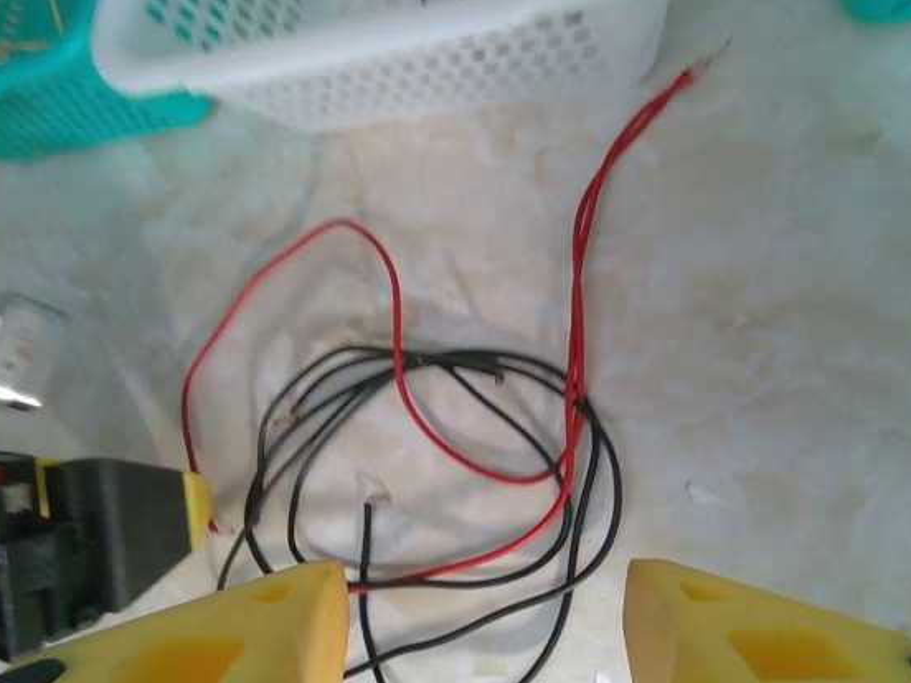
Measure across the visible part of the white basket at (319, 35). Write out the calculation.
True size ≈ 24.0 cm
Opposite edges: (93, 37), (659, 37)
Size in pixels = 659 − 93 = 566 px
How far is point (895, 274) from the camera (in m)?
0.238
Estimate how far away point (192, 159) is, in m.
0.396
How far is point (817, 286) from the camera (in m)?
0.247
